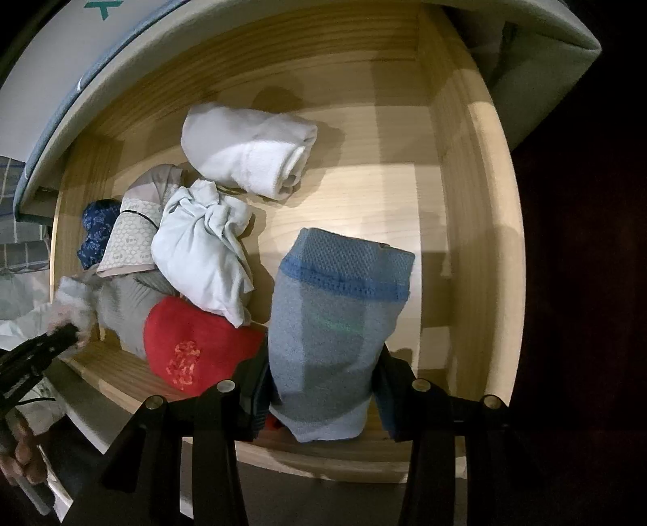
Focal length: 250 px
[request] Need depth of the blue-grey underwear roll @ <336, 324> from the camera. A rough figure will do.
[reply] 8 cm
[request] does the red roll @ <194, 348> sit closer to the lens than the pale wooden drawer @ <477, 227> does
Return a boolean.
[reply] false
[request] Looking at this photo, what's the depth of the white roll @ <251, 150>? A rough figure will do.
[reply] 13 cm
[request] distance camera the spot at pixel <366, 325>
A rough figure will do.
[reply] 8 cm
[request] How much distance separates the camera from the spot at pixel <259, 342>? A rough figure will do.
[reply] 15 cm
